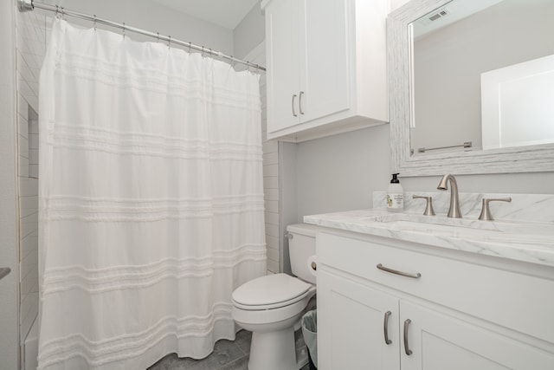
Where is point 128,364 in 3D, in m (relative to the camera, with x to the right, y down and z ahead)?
(-0.80, 0.96, 1.31)

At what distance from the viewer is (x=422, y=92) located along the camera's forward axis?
1.22 metres

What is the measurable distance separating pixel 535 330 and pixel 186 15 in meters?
2.89

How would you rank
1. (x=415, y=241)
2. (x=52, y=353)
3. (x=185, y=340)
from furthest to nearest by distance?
(x=185, y=340) → (x=52, y=353) → (x=415, y=241)

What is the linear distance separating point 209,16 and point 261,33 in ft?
1.97

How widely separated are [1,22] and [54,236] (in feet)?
3.13

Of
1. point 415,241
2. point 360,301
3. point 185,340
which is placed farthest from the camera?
point 185,340

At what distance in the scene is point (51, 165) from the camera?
3.82 ft

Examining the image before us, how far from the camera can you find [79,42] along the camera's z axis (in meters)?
1.25

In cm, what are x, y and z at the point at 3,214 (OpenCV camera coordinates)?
(-117, 13, 104)

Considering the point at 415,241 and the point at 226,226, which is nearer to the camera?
the point at 415,241

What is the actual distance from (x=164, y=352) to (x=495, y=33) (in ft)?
7.59

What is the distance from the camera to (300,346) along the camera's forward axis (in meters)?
1.60

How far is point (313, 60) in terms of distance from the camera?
52.7 inches

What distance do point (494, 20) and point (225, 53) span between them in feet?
7.07

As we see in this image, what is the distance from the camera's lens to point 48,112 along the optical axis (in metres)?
1.15

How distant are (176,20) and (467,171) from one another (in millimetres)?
2504

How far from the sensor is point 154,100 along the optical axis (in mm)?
1431

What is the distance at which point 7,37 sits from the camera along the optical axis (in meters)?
1.06

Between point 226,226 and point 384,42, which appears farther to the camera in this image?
point 226,226

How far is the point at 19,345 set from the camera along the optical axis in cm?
111

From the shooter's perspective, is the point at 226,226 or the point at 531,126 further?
the point at 226,226

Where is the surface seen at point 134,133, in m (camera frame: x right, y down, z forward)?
(-0.80, -0.29, 1.37)
